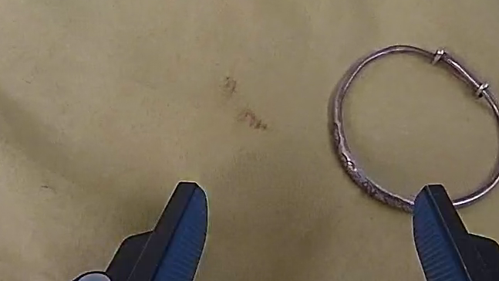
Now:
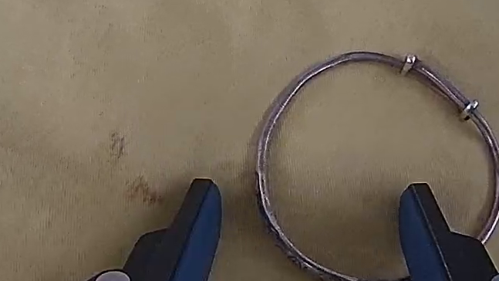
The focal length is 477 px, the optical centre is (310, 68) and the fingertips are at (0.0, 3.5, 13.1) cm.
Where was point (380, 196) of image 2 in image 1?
[422, 145]
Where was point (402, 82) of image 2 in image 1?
[433, 68]
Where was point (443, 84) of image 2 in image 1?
[463, 71]
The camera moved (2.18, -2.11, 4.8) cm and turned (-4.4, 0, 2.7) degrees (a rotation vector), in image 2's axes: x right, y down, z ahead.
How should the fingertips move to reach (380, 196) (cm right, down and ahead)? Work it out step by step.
In image 1: (422, 145)
Lens distortion: small
Without the rotation = (422, 145) rotated by (4.4, 0, -2.7) degrees = (424, 103)
Disparity in y = 103 - 196 = -93 px
Pixels from centre = 103 - 68 = 35 px
Depth = (focal length * move down - pixels from centre * move ahead) / disparity = (477 * (-2.11) - 35 * 4.8) / (-93) = (-1006.47 - 168) / (-93) = -1174.47 / (-93) = 12.6 cm
Right of the camera ~ 2.0 cm
Down from the camera ~ 3.5 cm
Offset = (right, down, depth) - fingertips = (2.0, 3.5, 12.6) - (0.0, 3.5, 13.1) = (2.0, 0.0, -0.5) cm
Between the fingers? yes
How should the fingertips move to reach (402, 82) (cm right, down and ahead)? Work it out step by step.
In image 1: (433, 68)
Lens distortion: small
Without the rotation = (433, 68) rotated by (4.4, 0, -2.7) degrees = (432, 25)
Disparity in y = 25 - 82 = -57 px
Pixels from centre = 25 - 68 = -43 px
Depth = (focal length * move down - pixels from centre * move ahead) / disparity = (477 * (-2.11) - (-43) * 4.8) / (-57) = (-1006.47 - (-206.4)) / (-57) = -800.07 / (-57) = 14.0 cm
Right of the camera = (x - centre x) * depth / focal length = (402 - 310) * 14.0 / 477 = 2.7 cm
Down from the camera = (y - centre y) * depth / focal length = (82 - 68) * 14.0 / 477 = 0.4 cm
Offset = (right, down, depth) - fingertips = (2.7, 0.4, 14.0) - (0.0, 3.5, 13.1) = (2.7, -3.1, 0.9) cm
Between the fingers? no
